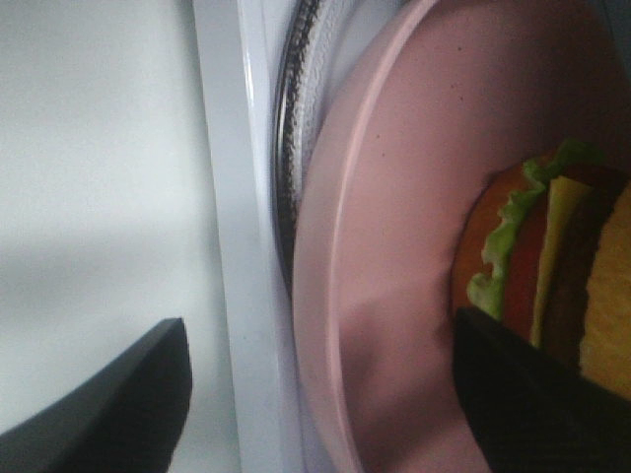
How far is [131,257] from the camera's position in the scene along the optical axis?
0.549 ft

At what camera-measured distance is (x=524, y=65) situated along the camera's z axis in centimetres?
20.2

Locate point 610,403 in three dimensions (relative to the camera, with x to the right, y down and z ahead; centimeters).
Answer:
(4.5, 2.8, 7.6)

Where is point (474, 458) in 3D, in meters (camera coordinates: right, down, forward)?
(0.058, 0.088, 0.183)

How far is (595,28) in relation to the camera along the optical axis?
21.0 cm

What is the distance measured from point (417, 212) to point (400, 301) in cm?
3.3

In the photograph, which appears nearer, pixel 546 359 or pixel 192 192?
pixel 546 359

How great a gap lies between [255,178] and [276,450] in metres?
0.085

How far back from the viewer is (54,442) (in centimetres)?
6.9

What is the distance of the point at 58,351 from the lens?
15.5cm

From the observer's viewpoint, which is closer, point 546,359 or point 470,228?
point 546,359

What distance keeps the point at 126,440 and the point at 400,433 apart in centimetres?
11.2

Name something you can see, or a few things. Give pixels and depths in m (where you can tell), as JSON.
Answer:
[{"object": "pink plate", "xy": [414, 148], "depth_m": 0.176}, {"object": "glass turntable", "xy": [294, 129]}, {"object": "burger", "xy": [537, 267], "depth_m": 0.160}]

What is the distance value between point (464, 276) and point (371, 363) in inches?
1.83

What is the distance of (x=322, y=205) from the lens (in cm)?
12.3

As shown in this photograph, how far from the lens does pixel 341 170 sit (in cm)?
11.8

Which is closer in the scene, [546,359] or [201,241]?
[546,359]

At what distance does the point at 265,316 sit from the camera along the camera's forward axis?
15.0cm
